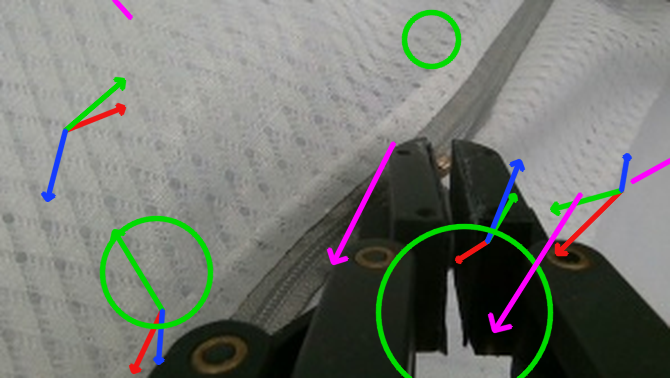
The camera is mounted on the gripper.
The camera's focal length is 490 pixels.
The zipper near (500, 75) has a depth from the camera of 18.2 centimetres.
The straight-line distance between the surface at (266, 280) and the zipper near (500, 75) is 12.1 centimetres.
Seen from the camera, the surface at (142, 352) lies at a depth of 11.3 centimetres.
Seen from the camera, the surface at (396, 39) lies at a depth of 16.4 centimetres.
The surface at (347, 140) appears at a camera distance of 14.0 centimetres.
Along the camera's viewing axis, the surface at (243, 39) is 14.1 centimetres out.
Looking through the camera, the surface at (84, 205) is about 11.8 centimetres away.
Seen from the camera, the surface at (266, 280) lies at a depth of 11.8 centimetres.
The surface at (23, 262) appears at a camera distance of 11.2 centimetres.
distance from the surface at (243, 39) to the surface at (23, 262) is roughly 7.6 centimetres
